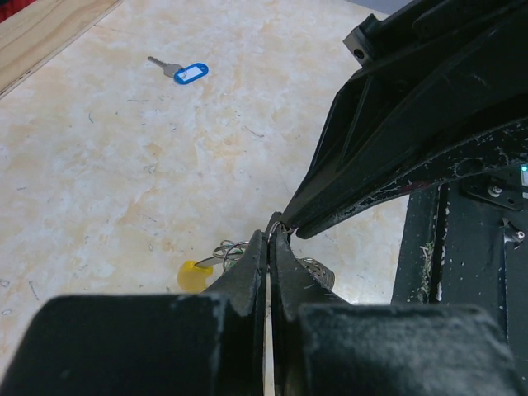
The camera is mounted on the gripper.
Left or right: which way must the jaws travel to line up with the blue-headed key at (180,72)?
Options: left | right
left

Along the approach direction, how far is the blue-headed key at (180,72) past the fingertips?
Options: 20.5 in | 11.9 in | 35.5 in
11.9 in

